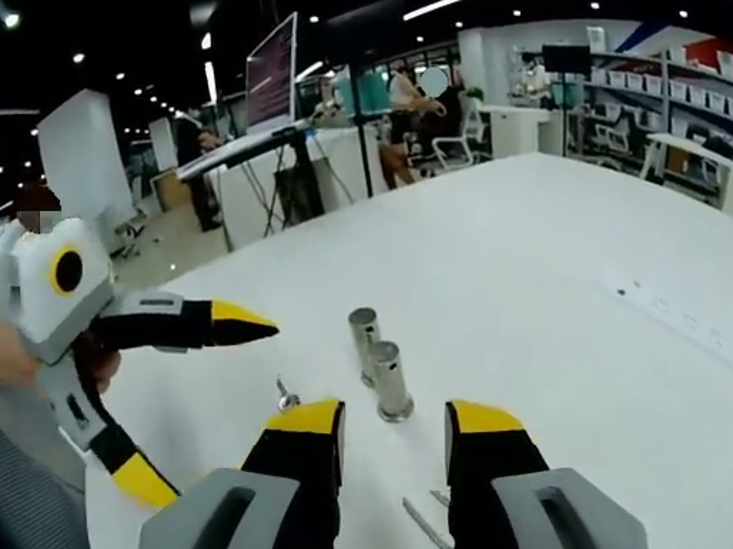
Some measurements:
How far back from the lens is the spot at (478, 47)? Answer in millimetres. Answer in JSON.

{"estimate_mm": 4234}

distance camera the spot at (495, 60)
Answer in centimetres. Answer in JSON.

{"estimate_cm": 426.7}

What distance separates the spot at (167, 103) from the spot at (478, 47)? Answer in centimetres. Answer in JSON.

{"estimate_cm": 568.6}

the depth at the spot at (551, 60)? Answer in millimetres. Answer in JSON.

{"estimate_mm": 2449}

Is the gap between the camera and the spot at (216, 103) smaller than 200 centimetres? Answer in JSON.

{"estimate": false}

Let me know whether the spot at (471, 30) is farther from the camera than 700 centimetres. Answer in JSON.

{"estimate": false}

